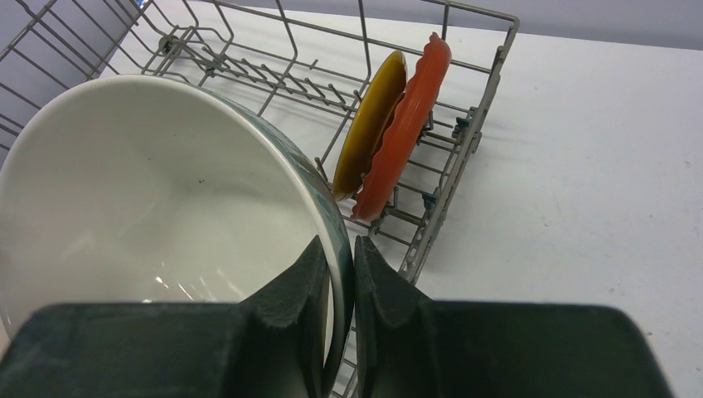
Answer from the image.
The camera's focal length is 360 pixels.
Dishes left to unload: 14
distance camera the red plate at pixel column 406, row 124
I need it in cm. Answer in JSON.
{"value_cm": 23.7}

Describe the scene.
A black gripper is at a large cream-coloured dish in the foreground. Behind it, a yellow dish and an orange dish stand in a metal wire rack. The rack sits on a white surface.

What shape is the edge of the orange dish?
The orange dish has a wavy, scalloped edge.

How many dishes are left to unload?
There are 14 dishes left to unload.

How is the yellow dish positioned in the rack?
Standing on its edge

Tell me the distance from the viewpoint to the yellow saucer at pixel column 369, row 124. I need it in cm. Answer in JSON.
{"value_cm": 28.0}

